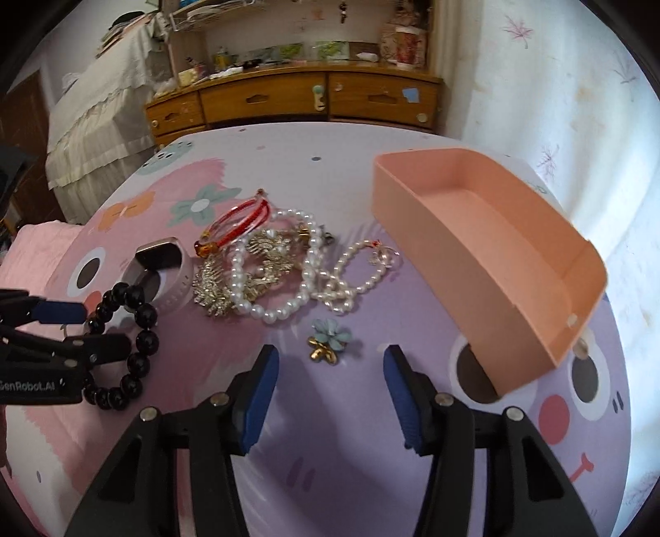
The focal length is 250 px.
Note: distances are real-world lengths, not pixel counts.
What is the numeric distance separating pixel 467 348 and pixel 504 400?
4.1 cm

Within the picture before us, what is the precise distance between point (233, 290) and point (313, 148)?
0.224m

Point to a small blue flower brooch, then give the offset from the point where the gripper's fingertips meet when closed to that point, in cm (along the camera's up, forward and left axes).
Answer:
(332, 335), offset (1.0, 0.4, 0.1)

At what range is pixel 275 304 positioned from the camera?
0.491 ft

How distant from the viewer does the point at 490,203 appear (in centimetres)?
20.3

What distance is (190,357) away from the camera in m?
0.129

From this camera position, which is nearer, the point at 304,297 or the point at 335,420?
the point at 335,420

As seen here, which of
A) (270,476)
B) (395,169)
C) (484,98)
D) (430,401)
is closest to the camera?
(430,401)

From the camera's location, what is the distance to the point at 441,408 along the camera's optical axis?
0.068m

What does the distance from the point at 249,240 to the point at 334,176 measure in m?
0.123

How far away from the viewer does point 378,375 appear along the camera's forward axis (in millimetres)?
123

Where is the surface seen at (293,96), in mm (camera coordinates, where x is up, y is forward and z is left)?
(606, 641, 121)

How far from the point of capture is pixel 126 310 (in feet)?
0.477

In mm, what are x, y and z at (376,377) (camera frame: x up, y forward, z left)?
(-48, 122, -23)

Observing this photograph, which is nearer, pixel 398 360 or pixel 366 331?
pixel 398 360

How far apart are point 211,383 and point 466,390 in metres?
0.139

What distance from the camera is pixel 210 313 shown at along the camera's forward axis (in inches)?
5.51

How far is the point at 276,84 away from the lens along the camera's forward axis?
2.002ft
